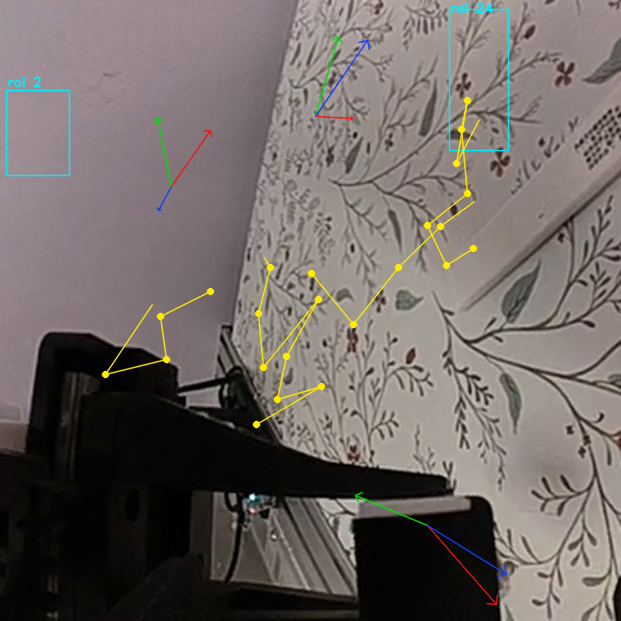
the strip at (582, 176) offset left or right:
Right 0.068m.
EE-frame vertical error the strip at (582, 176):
Up 0.026m.
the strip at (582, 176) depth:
0.227m.
